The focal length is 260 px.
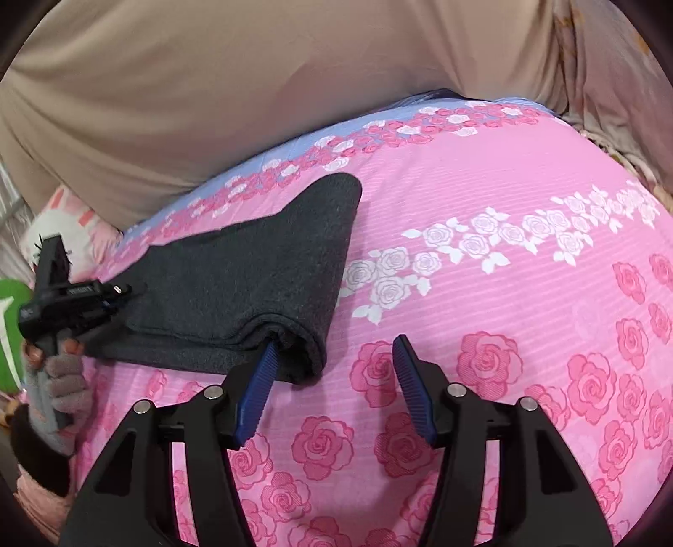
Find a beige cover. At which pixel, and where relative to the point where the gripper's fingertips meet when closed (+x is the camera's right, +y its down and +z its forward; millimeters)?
(210, 84), offset (-212, -360, 186)

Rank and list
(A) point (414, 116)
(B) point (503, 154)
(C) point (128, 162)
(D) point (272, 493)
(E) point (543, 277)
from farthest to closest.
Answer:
(C) point (128, 162), (A) point (414, 116), (B) point (503, 154), (E) point (543, 277), (D) point (272, 493)

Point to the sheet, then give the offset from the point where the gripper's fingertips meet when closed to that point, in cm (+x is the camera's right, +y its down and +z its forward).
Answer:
(505,295), offset (10.2, -2.4, 0.3)

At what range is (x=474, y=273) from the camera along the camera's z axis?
5.90 inches

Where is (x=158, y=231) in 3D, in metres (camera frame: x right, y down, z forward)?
(-0.384, -0.094, 0.465)

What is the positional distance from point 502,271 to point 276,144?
1.595ft

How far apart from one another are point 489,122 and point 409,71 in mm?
186

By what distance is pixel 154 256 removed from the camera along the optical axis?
327mm

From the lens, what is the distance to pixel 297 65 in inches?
12.48

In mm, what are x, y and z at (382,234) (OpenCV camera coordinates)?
(38, -32, 204)

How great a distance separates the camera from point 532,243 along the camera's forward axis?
0.145 metres

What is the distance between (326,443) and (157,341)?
17.9cm

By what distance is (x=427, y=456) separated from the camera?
9.2cm

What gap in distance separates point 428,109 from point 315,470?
50.3cm

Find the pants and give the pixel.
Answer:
(253,261)

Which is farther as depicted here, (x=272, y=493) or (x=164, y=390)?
(x=164, y=390)

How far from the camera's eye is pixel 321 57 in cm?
31.1

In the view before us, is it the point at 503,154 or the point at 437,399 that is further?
the point at 503,154

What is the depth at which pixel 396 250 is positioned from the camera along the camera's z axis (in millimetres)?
187

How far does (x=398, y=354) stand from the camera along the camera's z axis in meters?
0.108
